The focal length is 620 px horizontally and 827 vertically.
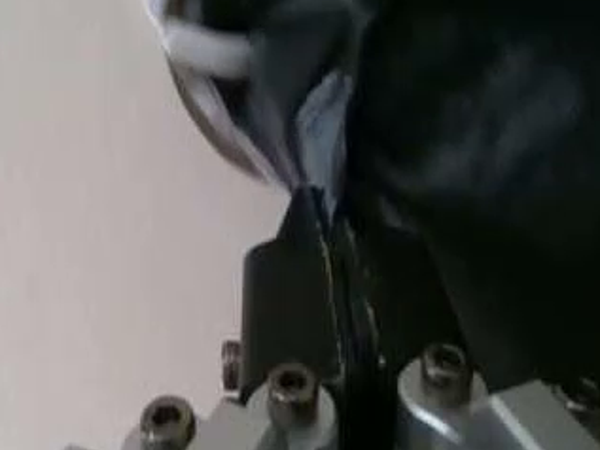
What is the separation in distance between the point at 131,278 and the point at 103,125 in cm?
6.0

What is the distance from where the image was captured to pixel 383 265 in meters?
0.12

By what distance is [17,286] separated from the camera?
30.3 centimetres

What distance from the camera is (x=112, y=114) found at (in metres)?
0.22

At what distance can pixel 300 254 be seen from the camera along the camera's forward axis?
12.6 centimetres

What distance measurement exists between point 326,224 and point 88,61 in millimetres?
123

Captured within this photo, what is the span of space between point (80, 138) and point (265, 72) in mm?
121

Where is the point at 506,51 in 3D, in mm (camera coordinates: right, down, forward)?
(52, -33, 161)

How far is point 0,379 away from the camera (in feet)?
1.18

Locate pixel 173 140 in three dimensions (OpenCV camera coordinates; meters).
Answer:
(-0.046, -0.023, 0.221)

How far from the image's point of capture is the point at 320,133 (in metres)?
0.14

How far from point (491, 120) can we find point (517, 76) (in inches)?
0.41

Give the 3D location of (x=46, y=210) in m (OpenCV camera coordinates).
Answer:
(-0.112, -0.005, 0.265)

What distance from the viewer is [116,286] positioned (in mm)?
272

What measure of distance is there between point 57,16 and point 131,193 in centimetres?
5.8

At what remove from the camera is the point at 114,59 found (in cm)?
21.1

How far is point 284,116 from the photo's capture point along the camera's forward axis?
0.15 m
